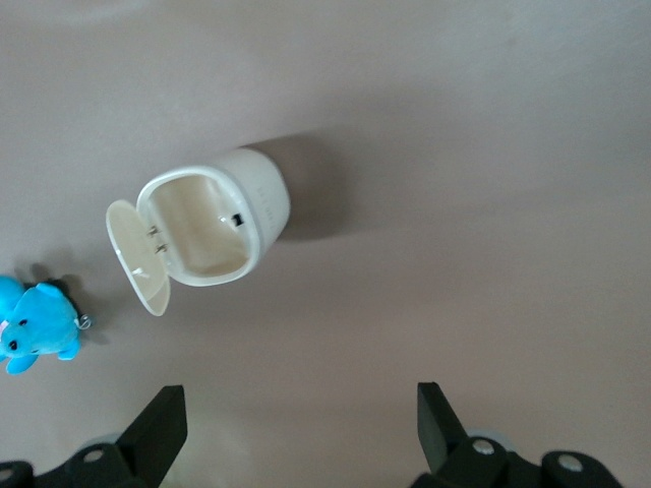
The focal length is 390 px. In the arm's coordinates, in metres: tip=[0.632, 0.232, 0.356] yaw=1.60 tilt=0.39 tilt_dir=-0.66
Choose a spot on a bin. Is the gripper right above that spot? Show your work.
Bin: at (219, 218)
Where the gripper would land: (397, 168)
Error right in the picture ~ -0.205 m
Error up in the picture ~ -0.052 m
Picture right, in the arm's axes = (cos(yaw), sin(yaw)) = (cos(1.60), sin(1.60)) = (-0.029, 1.000)
Picture up, in the arm's axes = (-sin(yaw), cos(yaw)) = (-1.000, -0.029)
Move = error right * picture right + error up * picture up = -0.205 * (-0.029, 1.000) + (-0.052) * (-1.000, -0.029) = (0.058, -0.203) m
Goal = tip + move = (0.632, 0.232) + (0.058, -0.203) = (0.690, 0.029) m
Distance to move = sqrt(0.058**2 + (-0.203)**2) = 0.211 m
Lined up (within 0.02 m)? 0.211 >= 0.02, so no
